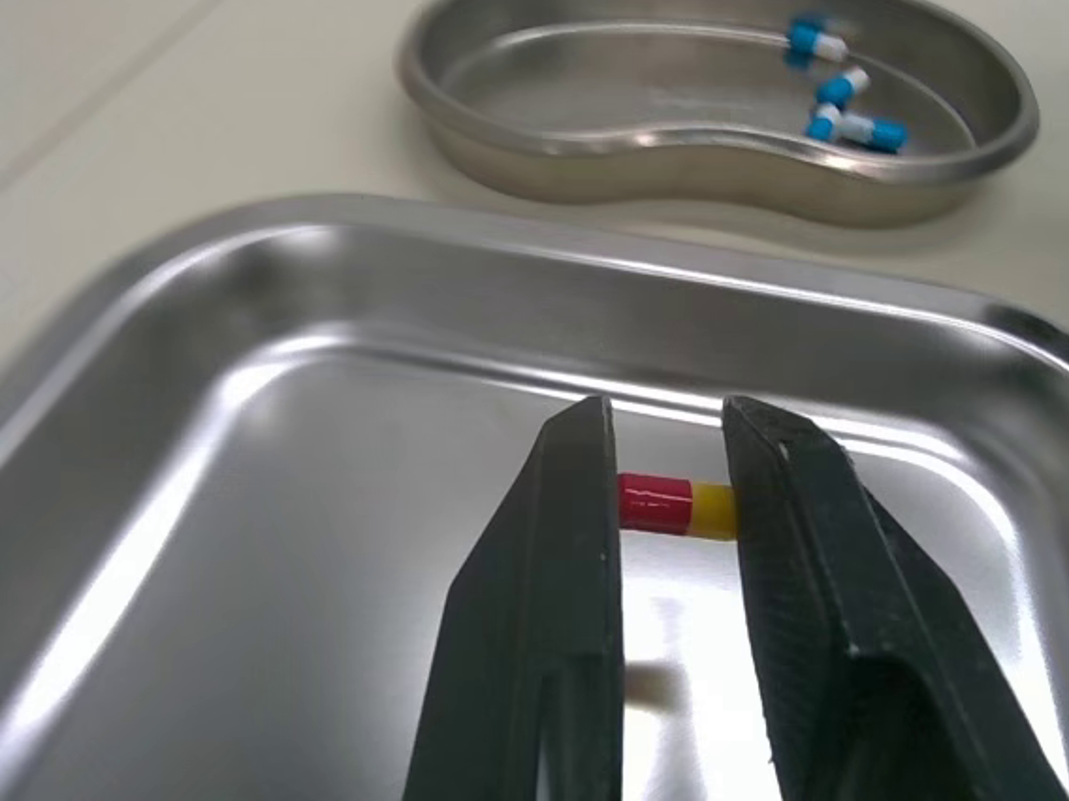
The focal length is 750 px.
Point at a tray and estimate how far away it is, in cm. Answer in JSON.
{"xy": [571, 81], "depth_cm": 24.0}
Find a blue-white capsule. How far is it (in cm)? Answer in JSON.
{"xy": [879, 134], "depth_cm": 22.0}
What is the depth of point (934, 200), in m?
0.192
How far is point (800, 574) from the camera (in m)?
0.067
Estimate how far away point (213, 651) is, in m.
0.122
